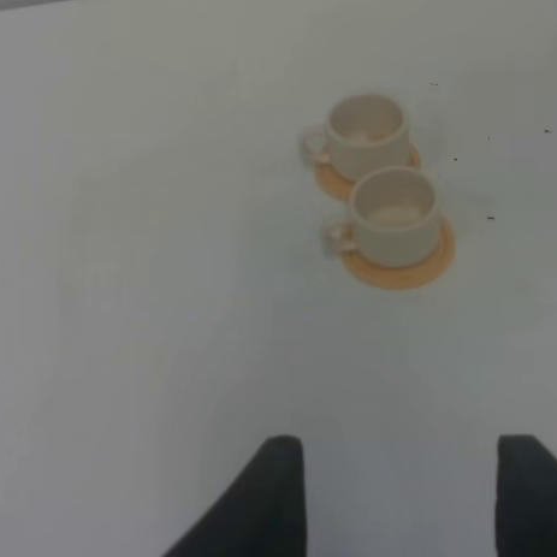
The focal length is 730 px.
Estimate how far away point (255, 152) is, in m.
0.435
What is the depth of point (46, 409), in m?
0.333
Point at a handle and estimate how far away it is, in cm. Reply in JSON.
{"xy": [316, 156], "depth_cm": 39.6}
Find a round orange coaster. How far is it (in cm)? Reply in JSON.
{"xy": [336, 184], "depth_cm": 39.7}
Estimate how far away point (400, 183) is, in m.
0.369
